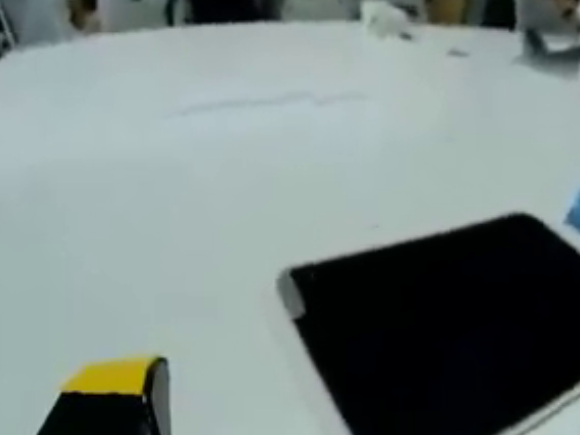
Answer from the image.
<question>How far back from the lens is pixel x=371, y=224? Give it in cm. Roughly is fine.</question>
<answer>34</answer>
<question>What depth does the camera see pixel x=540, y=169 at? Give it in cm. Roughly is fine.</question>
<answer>42</answer>
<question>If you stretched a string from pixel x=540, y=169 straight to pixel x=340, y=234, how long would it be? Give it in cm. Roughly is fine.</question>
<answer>26</answer>
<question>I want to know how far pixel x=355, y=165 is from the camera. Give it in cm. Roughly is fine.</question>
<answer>43</answer>
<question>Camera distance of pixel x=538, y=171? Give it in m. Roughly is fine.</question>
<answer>0.42</answer>
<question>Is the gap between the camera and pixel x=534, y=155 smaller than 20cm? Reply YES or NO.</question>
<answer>NO</answer>
